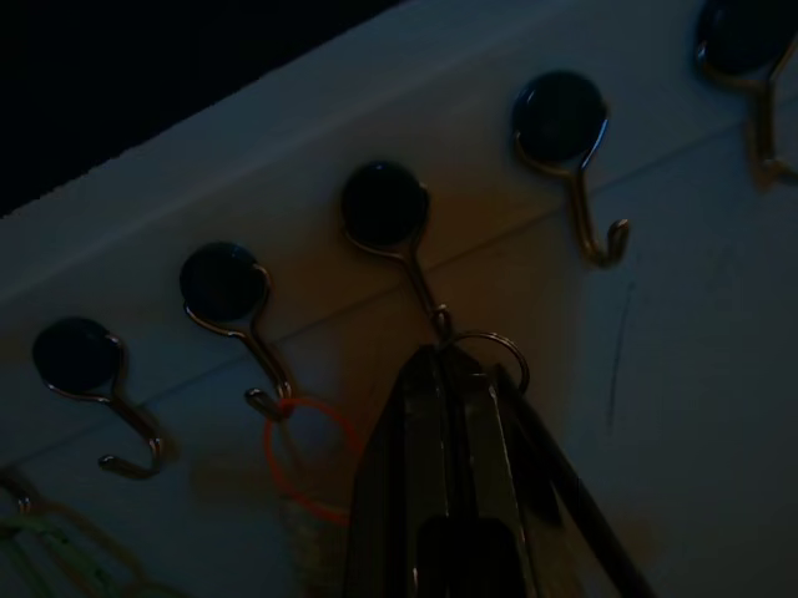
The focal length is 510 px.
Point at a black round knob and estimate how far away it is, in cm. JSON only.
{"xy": [222, 287], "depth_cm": 11.0}
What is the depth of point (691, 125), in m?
0.098
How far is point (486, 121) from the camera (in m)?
0.103
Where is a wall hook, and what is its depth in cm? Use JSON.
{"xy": [561, 112], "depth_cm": 10.1}
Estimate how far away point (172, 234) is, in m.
0.108
